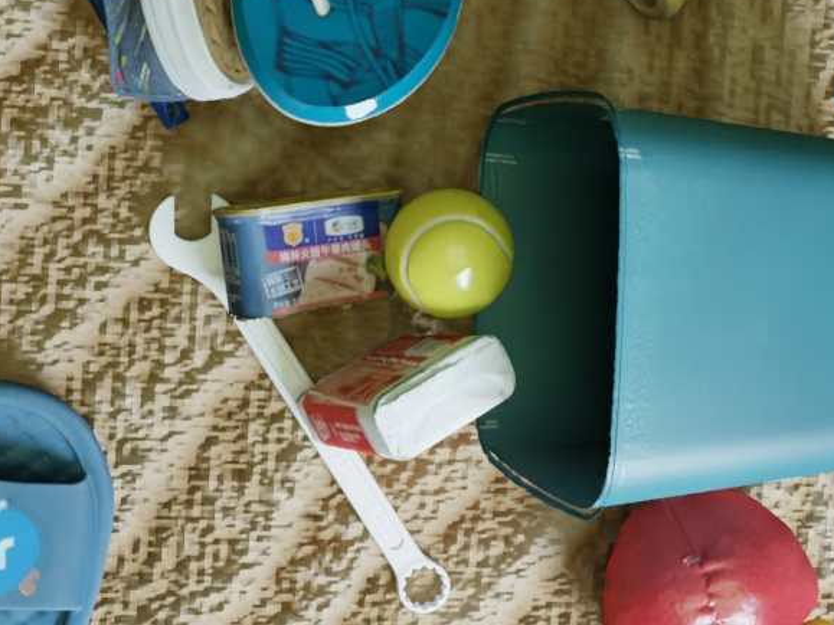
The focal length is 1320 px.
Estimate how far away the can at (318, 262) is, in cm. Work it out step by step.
Endpoints: (216, 225), (400, 206)
Physical size ≈ 9.7 cm
Size in the image = √((400 − 216)² + (225 − 206)²) = 185 px
Depth = focal length × physical size / size in the image = 1320 × 9.7 / 185 = 69.2 cm
